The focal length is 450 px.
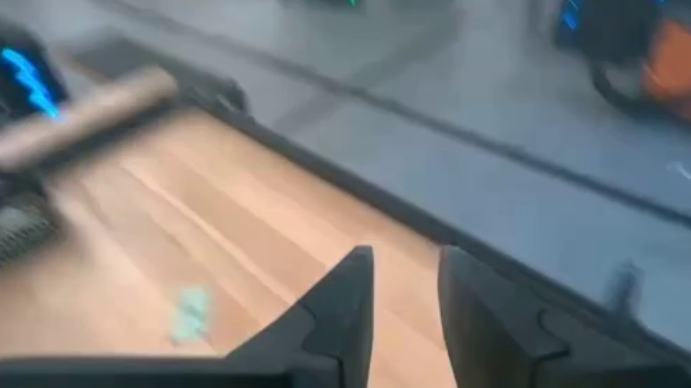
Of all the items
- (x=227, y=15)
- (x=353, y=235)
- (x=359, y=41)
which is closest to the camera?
(x=353, y=235)

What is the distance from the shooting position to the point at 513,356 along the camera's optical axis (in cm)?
6.5

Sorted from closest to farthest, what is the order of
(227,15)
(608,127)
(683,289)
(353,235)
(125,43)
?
(353,235) → (683,289) → (608,127) → (125,43) → (227,15)

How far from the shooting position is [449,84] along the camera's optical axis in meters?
2.584

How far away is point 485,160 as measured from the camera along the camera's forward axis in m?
2.079

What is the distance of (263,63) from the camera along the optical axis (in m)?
3.035

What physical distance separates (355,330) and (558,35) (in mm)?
3200

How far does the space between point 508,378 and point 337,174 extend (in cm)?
53.0

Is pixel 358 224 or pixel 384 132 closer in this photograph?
pixel 358 224

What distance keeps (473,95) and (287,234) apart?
7.120 feet

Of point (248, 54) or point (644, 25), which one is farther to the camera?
point (248, 54)

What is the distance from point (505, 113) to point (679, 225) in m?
0.950

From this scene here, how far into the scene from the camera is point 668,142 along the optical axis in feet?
6.684

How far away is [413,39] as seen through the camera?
3.056m

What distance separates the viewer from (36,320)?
0.476 meters

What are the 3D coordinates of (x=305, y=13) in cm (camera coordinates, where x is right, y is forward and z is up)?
(-31.5, 354.7, 142.2)

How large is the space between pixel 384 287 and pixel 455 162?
1707 millimetres

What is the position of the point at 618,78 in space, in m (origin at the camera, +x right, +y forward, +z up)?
(1.490, 2.407, 0.630)

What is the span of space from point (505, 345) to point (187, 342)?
1.417 ft

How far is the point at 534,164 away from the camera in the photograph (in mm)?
2031

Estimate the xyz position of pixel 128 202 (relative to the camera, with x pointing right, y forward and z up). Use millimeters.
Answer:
(-292, 610, -11)

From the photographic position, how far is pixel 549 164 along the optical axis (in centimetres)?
201.4
